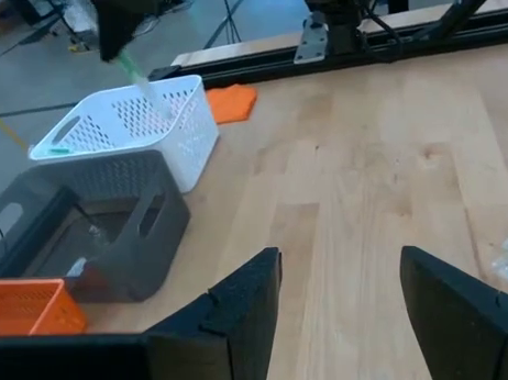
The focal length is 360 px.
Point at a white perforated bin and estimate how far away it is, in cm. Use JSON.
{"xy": [112, 125], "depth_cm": 53.2}
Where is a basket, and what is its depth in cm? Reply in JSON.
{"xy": [14, 308], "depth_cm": 34.3}
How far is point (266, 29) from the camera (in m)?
2.968
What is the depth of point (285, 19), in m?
3.025
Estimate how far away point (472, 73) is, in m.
0.472
